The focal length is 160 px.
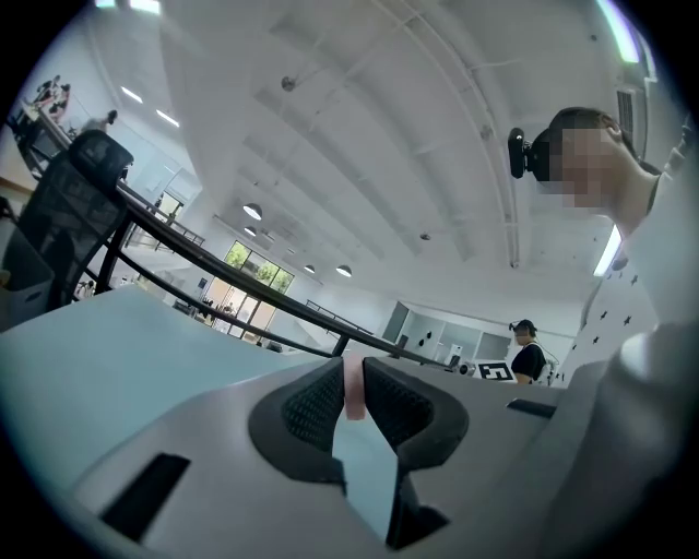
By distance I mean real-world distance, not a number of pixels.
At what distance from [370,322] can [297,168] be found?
192.19 inches

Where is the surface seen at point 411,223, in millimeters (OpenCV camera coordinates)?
(1451, -1312, 3785)

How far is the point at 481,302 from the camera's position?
3081 millimetres

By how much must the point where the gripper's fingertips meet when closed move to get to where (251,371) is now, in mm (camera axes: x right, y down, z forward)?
(-357, 279, 371)

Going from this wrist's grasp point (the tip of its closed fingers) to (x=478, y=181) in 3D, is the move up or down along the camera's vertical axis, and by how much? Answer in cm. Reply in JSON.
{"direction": "up", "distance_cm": 151.3}

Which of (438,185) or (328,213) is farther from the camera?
(328,213)

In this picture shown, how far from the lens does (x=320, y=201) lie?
4.365 metres

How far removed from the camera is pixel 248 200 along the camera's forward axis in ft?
16.990

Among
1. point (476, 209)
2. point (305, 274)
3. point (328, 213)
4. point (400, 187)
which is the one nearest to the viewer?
point (476, 209)

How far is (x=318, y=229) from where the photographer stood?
19.127 feet

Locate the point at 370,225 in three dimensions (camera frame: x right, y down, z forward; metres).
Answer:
(0.560, -1.503, 4.655)

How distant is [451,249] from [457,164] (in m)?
2.345

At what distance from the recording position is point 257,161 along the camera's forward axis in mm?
3518

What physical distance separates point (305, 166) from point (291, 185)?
88.1cm

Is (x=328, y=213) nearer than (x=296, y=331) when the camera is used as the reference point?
Yes

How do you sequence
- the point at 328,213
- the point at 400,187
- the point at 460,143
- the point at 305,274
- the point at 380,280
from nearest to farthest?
the point at 460,143
the point at 400,187
the point at 328,213
the point at 380,280
the point at 305,274

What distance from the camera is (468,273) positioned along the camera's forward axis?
11.798 feet

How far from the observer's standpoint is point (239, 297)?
6.664m

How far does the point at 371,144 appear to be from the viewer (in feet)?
7.732

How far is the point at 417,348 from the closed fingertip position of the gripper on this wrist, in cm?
594.1

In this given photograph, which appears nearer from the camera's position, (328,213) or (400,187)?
(400,187)

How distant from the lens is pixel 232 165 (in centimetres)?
359.0

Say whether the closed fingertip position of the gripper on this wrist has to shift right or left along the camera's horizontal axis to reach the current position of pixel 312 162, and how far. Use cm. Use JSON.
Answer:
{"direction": "left", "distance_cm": 87.6}

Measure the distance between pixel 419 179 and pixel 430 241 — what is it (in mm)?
2039

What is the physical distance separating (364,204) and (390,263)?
8.104ft

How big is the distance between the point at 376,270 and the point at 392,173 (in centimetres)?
371.5

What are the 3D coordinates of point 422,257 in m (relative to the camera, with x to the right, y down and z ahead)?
(2.174, -0.616, 4.838)
